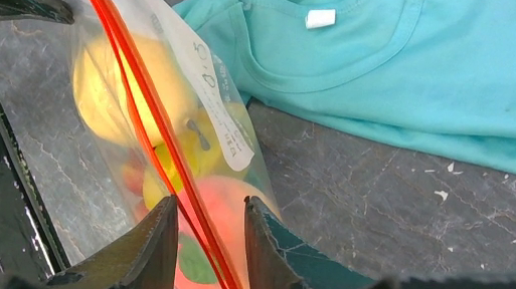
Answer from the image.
Does hugging the right side of the frame give more or less clearance from the orange zip strip at pixel (116, 29) than hugging the left side?
A: less
B: more
B
If the photo were flipped upside down, which of the orange zip strip at pixel (116, 29) or the yellow fruit at pixel (100, 92) would end up nearer the bottom edge?
A: the orange zip strip
B: the yellow fruit
A
Rejecting the object shown higher in the frame, which of the yellow fruit at pixel (100, 92) or the orange zip strip at pixel (116, 29) would be chosen?
A: the orange zip strip
B: the yellow fruit
B
